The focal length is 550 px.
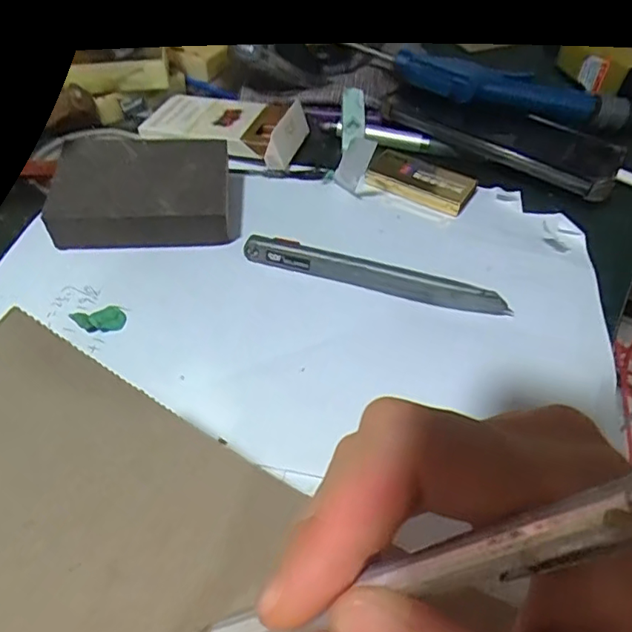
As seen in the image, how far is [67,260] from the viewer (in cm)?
30.6

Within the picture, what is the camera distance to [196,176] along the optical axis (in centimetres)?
31.9

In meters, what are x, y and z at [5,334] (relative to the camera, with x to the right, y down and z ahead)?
(-0.081, 0.005, 0.144)

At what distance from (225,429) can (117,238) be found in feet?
0.444

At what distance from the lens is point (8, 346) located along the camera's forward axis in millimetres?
144

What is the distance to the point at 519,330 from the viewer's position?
28.6cm

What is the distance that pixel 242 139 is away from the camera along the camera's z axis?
1.229 ft

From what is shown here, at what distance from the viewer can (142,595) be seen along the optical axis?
13.8 cm

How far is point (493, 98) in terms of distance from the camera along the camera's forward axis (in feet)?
1.377

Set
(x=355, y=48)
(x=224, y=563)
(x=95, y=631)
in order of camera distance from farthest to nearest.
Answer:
(x=355, y=48), (x=224, y=563), (x=95, y=631)

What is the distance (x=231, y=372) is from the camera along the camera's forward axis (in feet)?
0.860

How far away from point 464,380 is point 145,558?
17.5 centimetres

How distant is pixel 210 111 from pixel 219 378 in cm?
23.1

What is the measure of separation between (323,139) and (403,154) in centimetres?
6.4

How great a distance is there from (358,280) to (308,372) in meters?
0.066

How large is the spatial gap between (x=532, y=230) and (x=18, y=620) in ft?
1.064

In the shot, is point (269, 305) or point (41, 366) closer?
point (41, 366)

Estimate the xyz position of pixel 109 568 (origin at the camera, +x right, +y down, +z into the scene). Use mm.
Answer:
(-51, 62, 136)

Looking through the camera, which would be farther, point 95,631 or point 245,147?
point 245,147

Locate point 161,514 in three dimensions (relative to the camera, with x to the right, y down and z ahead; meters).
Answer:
(-0.042, 0.054, 0.150)

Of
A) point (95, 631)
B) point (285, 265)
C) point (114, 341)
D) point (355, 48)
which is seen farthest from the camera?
point (355, 48)

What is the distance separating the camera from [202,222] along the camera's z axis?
307 mm

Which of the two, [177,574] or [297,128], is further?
[297,128]
